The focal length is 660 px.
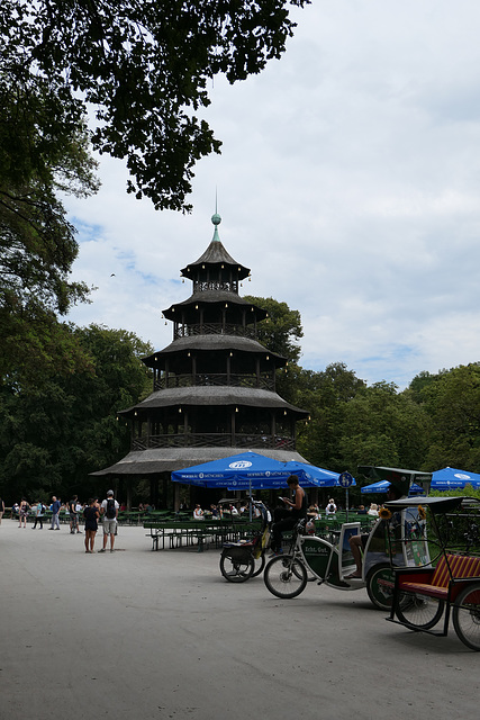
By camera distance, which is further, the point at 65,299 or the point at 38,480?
the point at 38,480

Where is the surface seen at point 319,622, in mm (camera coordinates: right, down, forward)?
(1030, 3388, 8539)

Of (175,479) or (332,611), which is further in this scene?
(175,479)

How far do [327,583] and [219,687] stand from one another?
15.8 ft

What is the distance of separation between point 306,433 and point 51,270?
45853 millimetres

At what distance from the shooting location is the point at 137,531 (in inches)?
1276

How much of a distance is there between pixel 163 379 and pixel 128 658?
132 ft

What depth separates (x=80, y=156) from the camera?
1861 centimetres

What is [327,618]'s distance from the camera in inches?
350

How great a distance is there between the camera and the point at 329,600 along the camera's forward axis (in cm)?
1056

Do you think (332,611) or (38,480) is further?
(38,480)

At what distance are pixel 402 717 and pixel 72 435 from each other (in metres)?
55.7

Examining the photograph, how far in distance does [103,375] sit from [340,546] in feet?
173

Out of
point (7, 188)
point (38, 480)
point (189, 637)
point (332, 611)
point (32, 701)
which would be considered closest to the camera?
point (32, 701)

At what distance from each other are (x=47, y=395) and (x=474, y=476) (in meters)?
39.1

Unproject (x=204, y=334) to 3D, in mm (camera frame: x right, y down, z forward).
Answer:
(-2586, -1819, 47562)

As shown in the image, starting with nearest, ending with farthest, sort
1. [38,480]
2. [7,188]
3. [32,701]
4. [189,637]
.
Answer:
1. [32,701]
2. [189,637]
3. [7,188]
4. [38,480]

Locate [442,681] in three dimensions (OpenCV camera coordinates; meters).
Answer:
(1.77, 2.81, 5.79)

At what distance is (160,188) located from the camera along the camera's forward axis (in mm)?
9391

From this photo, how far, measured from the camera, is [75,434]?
57.7 m

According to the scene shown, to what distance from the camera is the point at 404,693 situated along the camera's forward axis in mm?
5379

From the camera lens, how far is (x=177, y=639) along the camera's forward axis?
7.38 m

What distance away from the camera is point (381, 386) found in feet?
222
